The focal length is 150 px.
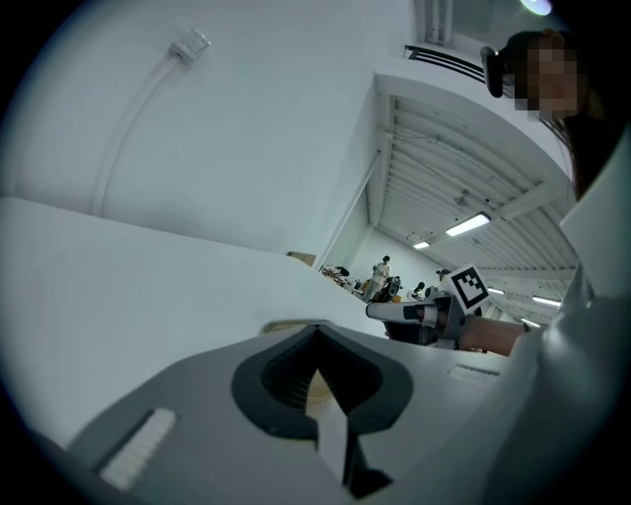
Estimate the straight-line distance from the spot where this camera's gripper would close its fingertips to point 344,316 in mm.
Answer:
427

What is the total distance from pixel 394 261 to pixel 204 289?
4.91 meters

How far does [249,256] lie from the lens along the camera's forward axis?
0.53m

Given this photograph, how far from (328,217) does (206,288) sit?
1.39 m

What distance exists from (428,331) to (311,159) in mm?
973

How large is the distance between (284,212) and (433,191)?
2.76 meters

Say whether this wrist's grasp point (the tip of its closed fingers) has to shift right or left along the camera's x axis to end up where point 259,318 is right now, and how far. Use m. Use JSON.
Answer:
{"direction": "left", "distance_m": 0.122}

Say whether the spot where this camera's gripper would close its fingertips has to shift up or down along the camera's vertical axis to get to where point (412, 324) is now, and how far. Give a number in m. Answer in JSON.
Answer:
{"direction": "down", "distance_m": 0.056}

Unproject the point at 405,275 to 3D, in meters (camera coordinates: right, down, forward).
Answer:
(2.856, 0.744, 4.262)

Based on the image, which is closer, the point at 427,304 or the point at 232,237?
the point at 427,304

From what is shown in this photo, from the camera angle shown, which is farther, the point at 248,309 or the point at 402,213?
the point at 402,213

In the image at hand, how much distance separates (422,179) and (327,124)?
2205mm

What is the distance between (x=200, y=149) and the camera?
35.1 cm

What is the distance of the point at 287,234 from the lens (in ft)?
3.44

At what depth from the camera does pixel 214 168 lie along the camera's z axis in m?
0.42

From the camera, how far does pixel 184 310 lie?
188mm

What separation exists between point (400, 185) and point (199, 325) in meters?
3.42

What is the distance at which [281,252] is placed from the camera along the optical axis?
43.03 inches

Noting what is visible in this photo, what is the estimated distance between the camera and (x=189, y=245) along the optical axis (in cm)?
34.9

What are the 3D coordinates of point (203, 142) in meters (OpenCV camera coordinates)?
(-0.358, -0.353, 0.345)

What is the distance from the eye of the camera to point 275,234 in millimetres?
928

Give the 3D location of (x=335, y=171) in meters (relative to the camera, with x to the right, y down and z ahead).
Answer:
(0.171, -0.682, 1.153)

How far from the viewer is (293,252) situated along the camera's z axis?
123.3 centimetres

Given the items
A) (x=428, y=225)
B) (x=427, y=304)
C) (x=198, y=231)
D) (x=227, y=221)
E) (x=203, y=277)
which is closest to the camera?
(x=427, y=304)

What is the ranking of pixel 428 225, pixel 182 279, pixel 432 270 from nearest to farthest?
pixel 182 279
pixel 428 225
pixel 432 270

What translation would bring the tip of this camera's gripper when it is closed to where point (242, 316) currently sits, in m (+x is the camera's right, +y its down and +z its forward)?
(-0.150, 0.071, 0.150)

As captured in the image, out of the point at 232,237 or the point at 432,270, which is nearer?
the point at 232,237
